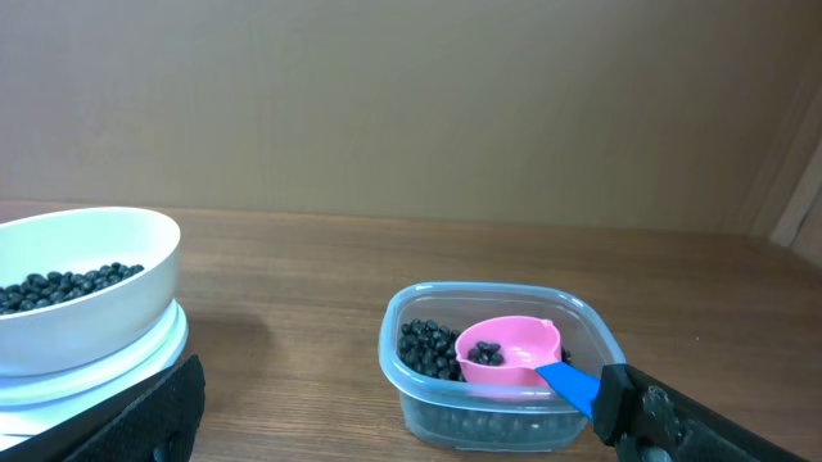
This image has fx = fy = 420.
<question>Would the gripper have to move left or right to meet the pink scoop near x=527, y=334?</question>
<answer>right</answer>
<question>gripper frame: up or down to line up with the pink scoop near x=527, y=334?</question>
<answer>down</answer>
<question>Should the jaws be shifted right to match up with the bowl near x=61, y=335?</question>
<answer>no</answer>
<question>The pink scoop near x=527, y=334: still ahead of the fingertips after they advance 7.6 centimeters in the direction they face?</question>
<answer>yes</answer>
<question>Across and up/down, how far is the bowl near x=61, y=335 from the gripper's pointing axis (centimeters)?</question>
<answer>left: 21.6, then down: 9.5</answer>
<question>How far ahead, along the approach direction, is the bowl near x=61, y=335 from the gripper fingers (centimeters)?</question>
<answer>13.3</answer>
